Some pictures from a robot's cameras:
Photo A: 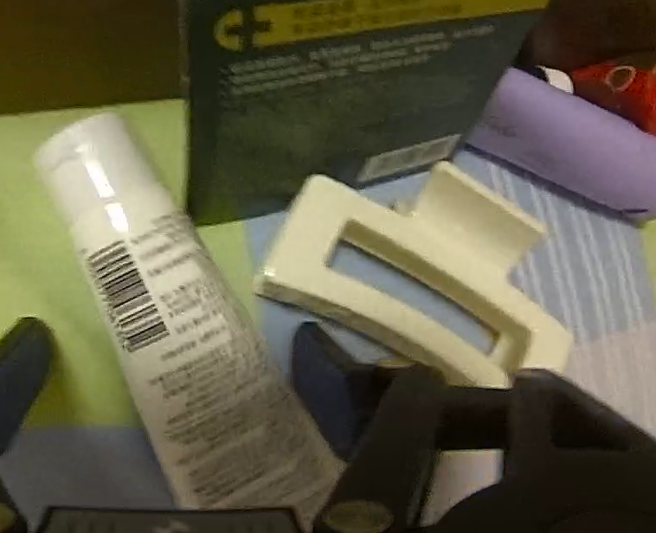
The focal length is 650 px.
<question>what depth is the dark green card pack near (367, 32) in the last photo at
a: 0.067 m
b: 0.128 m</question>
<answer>b</answer>
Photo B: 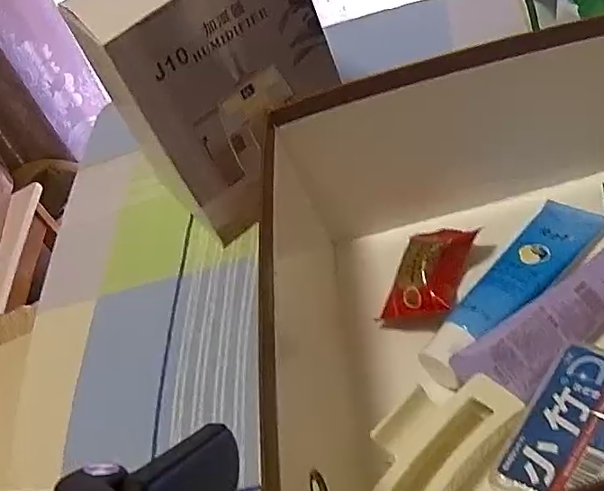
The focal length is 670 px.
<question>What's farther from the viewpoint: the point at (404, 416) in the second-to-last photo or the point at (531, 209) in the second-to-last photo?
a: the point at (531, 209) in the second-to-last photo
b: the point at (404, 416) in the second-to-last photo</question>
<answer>a</answer>
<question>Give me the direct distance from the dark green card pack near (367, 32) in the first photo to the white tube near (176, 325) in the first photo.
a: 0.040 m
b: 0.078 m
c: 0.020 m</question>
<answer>b</answer>
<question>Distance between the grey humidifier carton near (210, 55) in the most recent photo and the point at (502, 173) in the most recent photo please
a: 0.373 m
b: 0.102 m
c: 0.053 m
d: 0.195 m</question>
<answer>d</answer>
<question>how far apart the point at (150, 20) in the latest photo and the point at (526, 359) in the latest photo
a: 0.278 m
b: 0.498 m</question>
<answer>a</answer>
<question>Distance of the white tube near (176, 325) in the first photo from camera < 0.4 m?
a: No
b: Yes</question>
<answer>b</answer>
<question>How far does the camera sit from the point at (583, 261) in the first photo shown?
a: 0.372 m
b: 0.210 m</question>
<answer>b</answer>
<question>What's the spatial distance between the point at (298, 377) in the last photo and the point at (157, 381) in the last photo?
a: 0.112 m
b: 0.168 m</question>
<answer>b</answer>
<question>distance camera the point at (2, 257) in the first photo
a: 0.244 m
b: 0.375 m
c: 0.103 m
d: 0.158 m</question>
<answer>d</answer>
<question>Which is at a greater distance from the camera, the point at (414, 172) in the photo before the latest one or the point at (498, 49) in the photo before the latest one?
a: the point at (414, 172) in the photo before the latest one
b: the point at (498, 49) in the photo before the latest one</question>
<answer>a</answer>
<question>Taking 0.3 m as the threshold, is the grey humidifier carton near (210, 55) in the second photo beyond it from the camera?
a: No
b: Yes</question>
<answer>b</answer>
